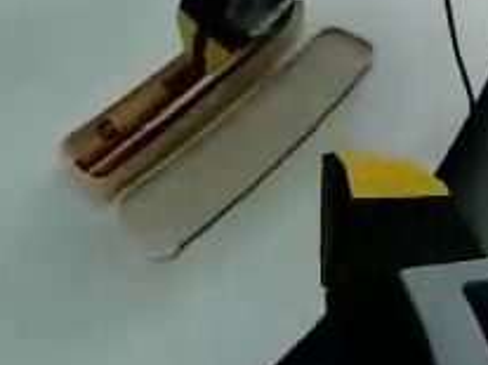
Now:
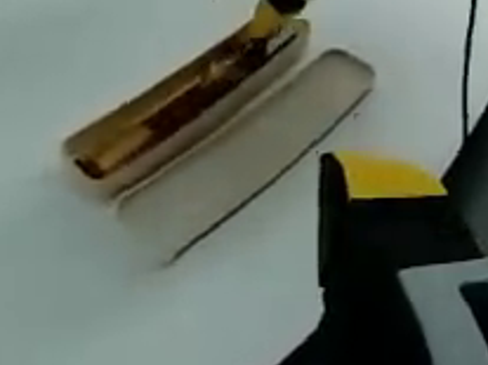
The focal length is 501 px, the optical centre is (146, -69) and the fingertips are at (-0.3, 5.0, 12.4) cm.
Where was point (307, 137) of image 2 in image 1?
[307, 121]
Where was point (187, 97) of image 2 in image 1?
[183, 88]
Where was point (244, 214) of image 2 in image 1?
[246, 203]
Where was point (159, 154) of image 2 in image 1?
[158, 147]
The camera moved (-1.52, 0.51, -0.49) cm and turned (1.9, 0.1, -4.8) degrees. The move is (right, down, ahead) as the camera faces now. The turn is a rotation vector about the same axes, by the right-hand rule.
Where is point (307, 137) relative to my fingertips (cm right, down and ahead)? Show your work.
Same point in image 1: (307, 121)
Lens distortion: too large to triangulate
Estimated depth ≈ 33.7 cm
Right of the camera ≈ 12.1 cm
Down from the camera ≈ 15.4 cm
From the fingertips = (right, down, depth) - fingertips = (12.1, 15.4, 33.7) - (-0.3, 5.0, 12.4) = (12.4, 10.4, 21.3) cm
Between the fingers? no
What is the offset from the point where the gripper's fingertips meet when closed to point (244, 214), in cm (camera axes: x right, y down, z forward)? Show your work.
Same point in image 1: (246, 203)
Lens distortion: too large to triangulate
Estimated depth ≈ 28.5 cm
Right of the camera ≈ 6.4 cm
Down from the camera ≈ 18.5 cm
From the fingertips = (right, down, depth) - fingertips = (6.4, 18.5, 28.5) - (-0.3, 5.0, 12.4) = (6.7, 13.5, 16.1) cm
Between the fingers? no
